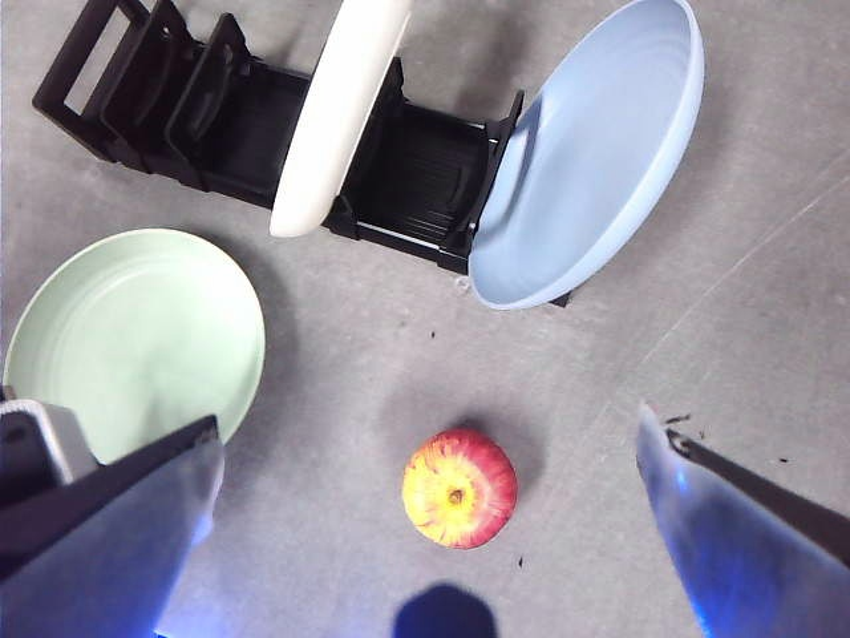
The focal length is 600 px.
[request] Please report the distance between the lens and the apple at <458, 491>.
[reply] I'd estimate 0.356 m.
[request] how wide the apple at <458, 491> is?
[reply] Maybe 0.068 m.
